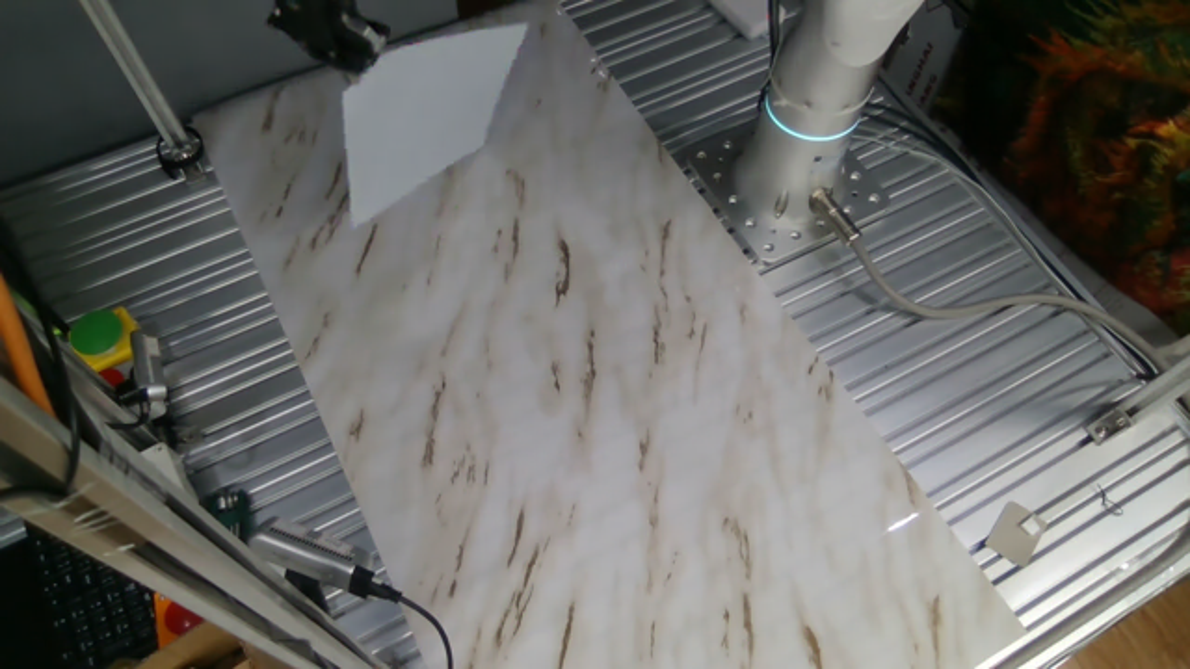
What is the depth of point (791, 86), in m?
1.04
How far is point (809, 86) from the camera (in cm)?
101.7
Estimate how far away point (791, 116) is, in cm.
107.0
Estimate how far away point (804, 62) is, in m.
1.00
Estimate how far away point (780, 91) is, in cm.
106.1
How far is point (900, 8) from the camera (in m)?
0.91
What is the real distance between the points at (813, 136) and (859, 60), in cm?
12.8
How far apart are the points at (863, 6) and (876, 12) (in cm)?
2.3
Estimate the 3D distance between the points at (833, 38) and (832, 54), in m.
0.03
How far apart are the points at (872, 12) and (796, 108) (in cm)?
17.0
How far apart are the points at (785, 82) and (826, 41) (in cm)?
9.5
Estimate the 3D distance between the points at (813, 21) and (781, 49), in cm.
8.3
